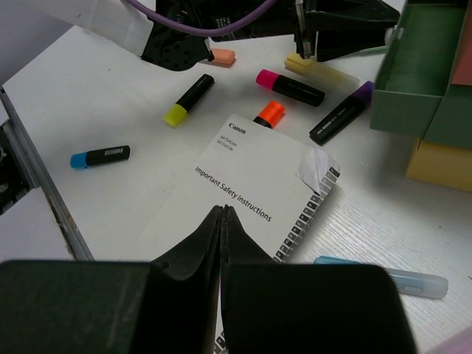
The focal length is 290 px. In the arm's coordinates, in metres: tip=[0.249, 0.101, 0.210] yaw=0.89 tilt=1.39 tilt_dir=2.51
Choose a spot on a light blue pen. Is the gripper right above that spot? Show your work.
Light blue pen: pixel (417, 284)
Spot straight below the gripper: (280, 278)
Error right in the image ≈ 0.129 m
Error up in the image ≈ -0.015 m
Image right, in the arm's axes = (cos(yaw), sin(yaw)) = (cos(0.89), sin(0.89)) = (0.629, 0.777)
Image up, in the arm's axes = (-sin(yaw), cos(yaw)) = (-0.777, 0.629)
Move = error right × image right + error up × image up = 0.129 × (0.629, 0.777) + (-0.015) × (-0.777, 0.629) = (0.093, 0.091) m
Goal = tip + move = (0.249, 0.101) + (0.093, 0.091) = (0.342, 0.192) m
Length of the move = √(0.093² + 0.091²) = 0.130 m
Lined up (within 0.02 m)? 0.130 ≥ 0.02, so no
